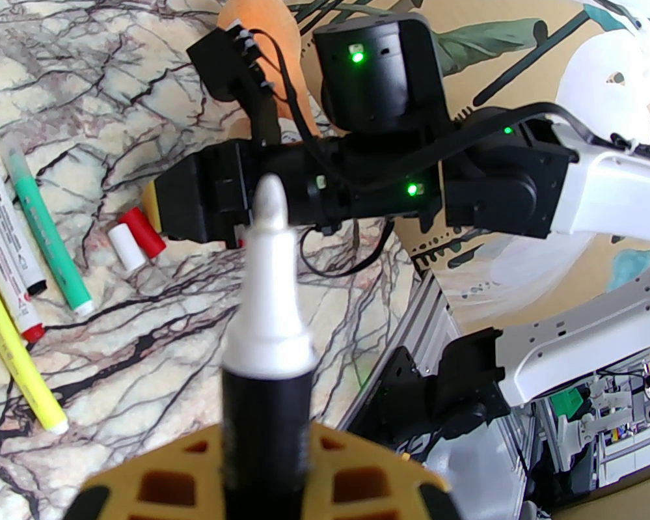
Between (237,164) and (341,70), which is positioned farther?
(237,164)

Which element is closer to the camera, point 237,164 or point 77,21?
point 237,164

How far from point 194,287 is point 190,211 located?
0.080m

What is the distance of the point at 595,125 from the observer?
52.6 cm

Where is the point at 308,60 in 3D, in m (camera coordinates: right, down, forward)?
(-0.021, -0.326, 0.662)

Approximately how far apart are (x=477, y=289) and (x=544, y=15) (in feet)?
1.482

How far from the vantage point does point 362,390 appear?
1.449 feet

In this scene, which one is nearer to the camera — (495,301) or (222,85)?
(222,85)

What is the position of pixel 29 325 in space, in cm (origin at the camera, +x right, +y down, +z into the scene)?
(-16.1, 4.0, 19.7)

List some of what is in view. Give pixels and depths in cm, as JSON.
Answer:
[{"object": "white pen cap", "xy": [127, 247], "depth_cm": 27.4}, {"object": "black-barrelled pen", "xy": [266, 323], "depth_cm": 5.8}]

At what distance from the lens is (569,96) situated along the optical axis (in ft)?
1.730

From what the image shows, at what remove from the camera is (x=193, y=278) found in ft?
1.068

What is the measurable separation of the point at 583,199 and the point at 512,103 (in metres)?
0.410

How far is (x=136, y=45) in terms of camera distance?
0.366m

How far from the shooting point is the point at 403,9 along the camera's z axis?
1.876 feet

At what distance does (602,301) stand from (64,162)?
44.7 centimetres

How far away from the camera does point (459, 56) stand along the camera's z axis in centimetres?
57.3

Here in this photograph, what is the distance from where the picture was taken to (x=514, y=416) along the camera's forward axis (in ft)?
2.729
